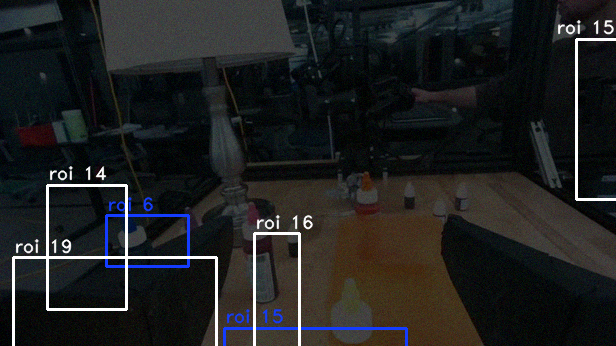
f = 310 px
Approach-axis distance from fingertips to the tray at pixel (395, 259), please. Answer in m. The axial distance from the jaws to the tray at pixel (395, 259) is 0.253 meters.
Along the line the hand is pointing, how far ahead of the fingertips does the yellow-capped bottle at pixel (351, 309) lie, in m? The fingertips would draw level with the yellow-capped bottle at pixel (351, 309) after a forward move of 0.062 meters.
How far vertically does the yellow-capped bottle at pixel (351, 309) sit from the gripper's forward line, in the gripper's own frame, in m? Seen from the wrist camera, the yellow-capped bottle at pixel (351, 309) sits off the gripper axis vertically, at 0.094 meters down.
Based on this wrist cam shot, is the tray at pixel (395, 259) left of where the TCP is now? Nope.
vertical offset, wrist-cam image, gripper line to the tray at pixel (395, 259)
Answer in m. For the arm to point straight at the tray at pixel (395, 259), its up/down shift in the gripper's own frame is 0.189 meters down.
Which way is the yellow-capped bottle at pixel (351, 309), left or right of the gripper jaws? The yellow-capped bottle at pixel (351, 309) is positioned to the gripper's right.
